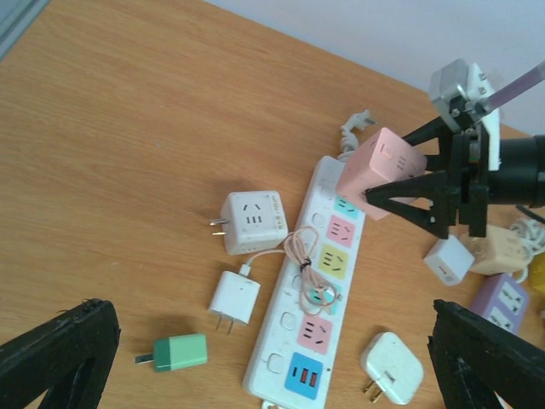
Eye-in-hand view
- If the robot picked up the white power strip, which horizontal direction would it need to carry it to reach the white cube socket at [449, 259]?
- Right.
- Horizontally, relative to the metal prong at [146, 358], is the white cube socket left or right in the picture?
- Right.
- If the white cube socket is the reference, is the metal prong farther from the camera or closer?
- Closer.
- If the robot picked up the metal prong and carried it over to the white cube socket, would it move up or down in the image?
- Up.
